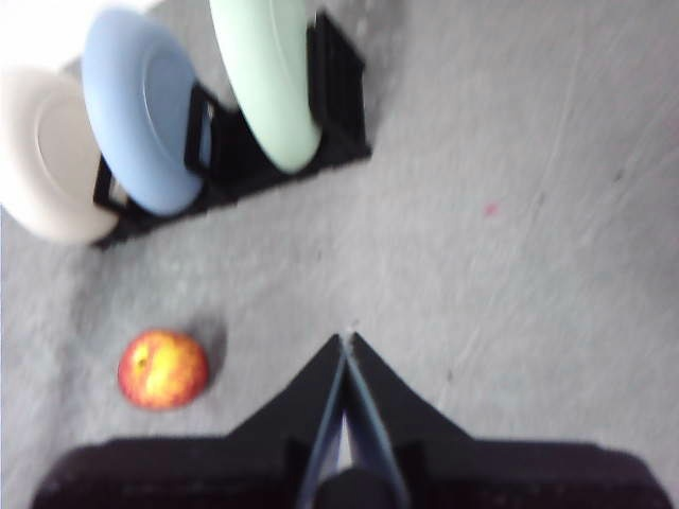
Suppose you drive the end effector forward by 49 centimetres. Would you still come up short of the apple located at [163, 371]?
Nope
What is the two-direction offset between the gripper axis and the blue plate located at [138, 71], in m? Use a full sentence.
The sideways and vertical offset from the gripper's axis to the blue plate located at [138, 71] is 0.179 metres left and 0.068 metres up.
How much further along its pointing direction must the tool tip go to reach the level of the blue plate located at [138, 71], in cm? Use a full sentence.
Measured along the approach axis, the fingertips are short of the blue plate located at [138, 71] by 32.8 centimetres.
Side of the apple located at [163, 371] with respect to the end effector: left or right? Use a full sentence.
Relative to my fingers, the apple located at [163, 371] is on my left.
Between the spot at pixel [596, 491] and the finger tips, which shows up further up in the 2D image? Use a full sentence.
In the 2D image, the finger tips appear further up.
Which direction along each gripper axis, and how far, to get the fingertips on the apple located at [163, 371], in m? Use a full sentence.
The hand-frame displacement from the fingertips to the apple located at [163, 371] is 0.159 metres left, 0.175 metres down and 0.237 metres forward.
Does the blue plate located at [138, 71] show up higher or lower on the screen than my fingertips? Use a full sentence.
In the shot, the blue plate located at [138, 71] appears higher than the fingertips.
